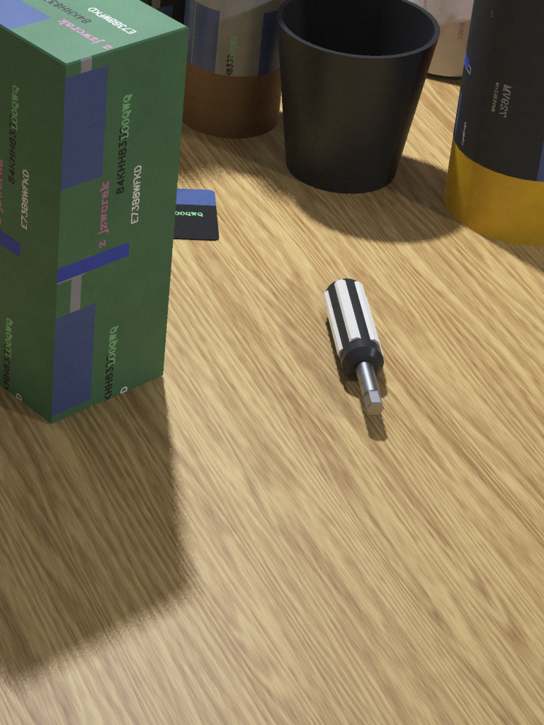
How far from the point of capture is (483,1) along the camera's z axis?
3.684ft

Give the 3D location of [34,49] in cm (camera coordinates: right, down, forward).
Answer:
(-10.0, -13.2, 90.4)

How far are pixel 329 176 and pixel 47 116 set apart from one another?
1.016 feet

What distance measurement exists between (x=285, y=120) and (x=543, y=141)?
153 mm

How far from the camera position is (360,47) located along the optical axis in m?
1.23

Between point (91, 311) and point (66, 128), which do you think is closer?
point (66, 128)

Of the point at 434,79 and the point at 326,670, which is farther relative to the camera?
the point at 434,79

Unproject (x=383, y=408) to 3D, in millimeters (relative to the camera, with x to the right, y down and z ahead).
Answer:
(53, 22, 1009)

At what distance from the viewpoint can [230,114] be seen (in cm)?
123.5

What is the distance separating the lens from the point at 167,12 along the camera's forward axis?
1247 mm

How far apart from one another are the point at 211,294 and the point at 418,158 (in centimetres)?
20.3

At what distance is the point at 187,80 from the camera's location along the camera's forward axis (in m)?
1.24

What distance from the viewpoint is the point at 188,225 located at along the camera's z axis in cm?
115.5

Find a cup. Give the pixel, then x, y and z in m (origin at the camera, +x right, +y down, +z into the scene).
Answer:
(348,93), at (0.041, -0.145, 1.156)

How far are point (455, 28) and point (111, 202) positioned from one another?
0.43 metres

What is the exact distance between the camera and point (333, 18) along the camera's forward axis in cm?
121.8

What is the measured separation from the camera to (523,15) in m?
1.10

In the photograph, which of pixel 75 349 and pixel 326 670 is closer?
pixel 326 670
